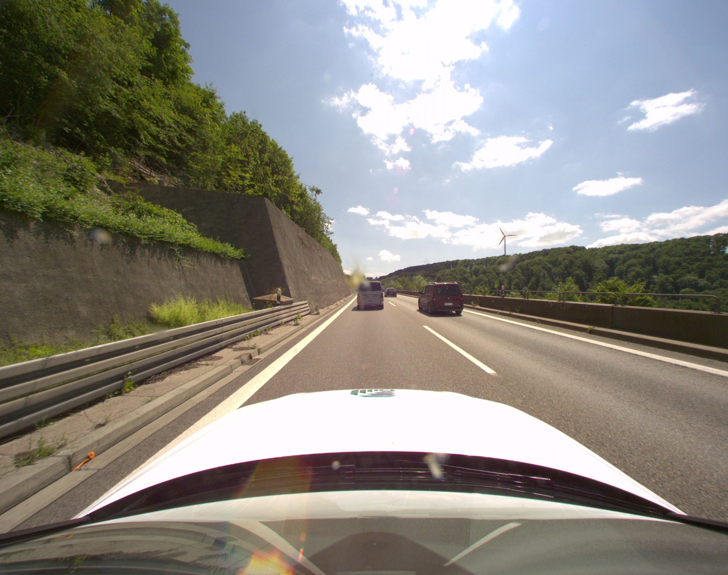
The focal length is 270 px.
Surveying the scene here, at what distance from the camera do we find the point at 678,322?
6733 millimetres

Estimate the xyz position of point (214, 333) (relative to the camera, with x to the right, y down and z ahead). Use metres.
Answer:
(-3.27, 1.00, 5.74)

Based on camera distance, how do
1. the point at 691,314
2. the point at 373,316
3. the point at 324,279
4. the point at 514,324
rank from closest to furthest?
the point at 691,314 < the point at 514,324 < the point at 373,316 < the point at 324,279

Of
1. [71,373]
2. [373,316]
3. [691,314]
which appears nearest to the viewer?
[71,373]

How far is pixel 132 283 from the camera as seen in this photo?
6.02 metres

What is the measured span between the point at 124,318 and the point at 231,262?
5692mm

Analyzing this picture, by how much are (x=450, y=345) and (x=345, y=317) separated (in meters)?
7.63

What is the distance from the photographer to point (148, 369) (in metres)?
4.07

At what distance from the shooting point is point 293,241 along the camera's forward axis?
16274 millimetres

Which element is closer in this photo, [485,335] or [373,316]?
[485,335]

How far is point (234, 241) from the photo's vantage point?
480 inches

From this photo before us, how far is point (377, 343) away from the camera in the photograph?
747 cm

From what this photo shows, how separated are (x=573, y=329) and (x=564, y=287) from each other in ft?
43.6

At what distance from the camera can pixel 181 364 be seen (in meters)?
4.85

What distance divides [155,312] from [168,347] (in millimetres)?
2492

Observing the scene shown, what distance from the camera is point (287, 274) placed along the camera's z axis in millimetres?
12913

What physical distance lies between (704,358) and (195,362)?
10111 millimetres

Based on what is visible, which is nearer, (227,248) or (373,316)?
(227,248)

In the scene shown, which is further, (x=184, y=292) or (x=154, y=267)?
(x=184, y=292)

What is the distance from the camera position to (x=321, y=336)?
861 centimetres

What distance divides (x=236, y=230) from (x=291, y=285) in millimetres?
3492

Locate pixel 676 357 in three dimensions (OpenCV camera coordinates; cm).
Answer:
(645, 148, 572)

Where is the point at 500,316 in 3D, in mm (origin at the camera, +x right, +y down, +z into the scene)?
(6639, 1529, 13773)
